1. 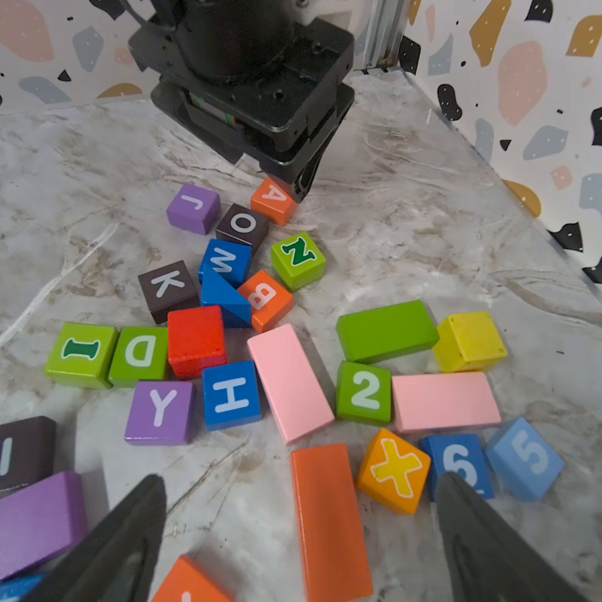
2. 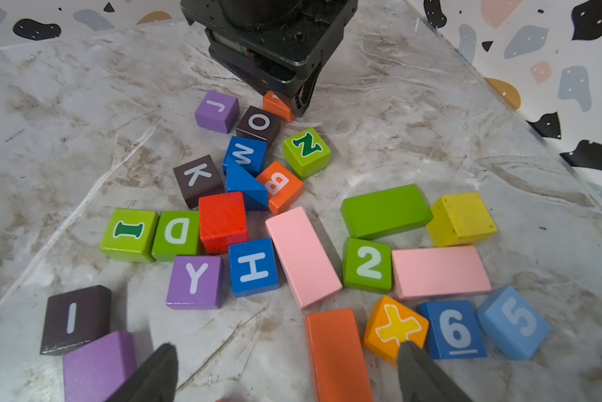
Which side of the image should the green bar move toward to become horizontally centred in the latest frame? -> left
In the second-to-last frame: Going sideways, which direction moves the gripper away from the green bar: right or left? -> left
